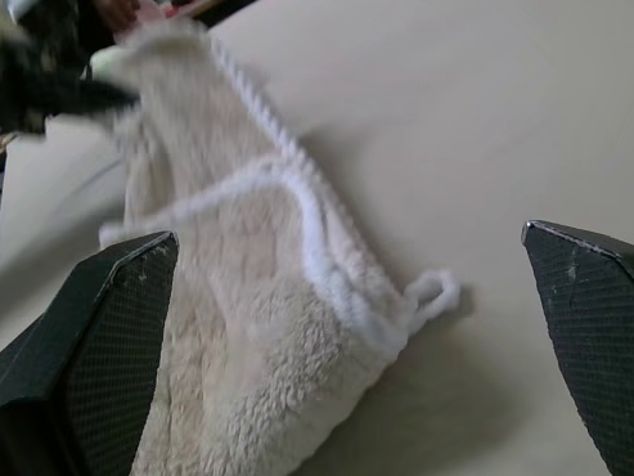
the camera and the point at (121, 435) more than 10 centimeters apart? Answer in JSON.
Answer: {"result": false}
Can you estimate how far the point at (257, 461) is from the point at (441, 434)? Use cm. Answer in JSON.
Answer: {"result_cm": 5.5}
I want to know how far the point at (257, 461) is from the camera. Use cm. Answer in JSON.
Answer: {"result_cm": 14.8}
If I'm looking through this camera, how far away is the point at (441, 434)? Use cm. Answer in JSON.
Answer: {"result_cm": 15.7}
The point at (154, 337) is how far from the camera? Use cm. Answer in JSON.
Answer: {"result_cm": 8.8}
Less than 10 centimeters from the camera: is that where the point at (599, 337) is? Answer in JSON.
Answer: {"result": true}
